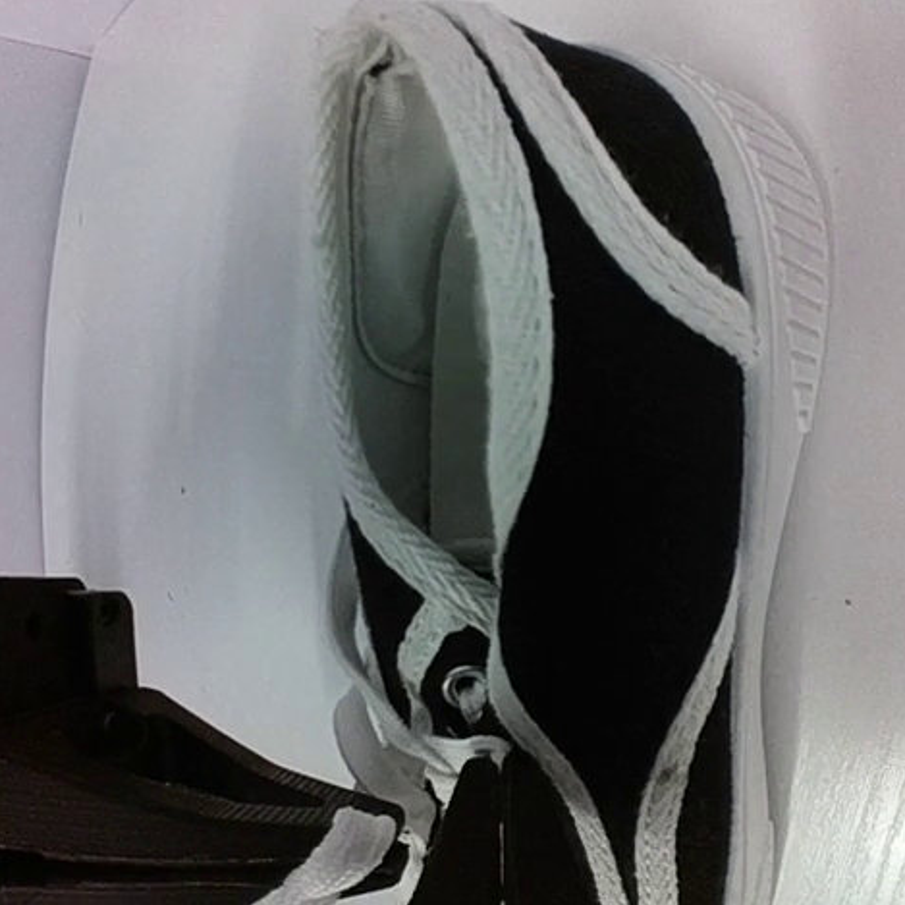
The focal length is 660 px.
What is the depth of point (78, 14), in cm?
41.3
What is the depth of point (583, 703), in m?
0.084
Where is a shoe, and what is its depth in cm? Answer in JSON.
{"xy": [574, 267], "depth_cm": 7.2}
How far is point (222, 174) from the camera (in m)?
0.269
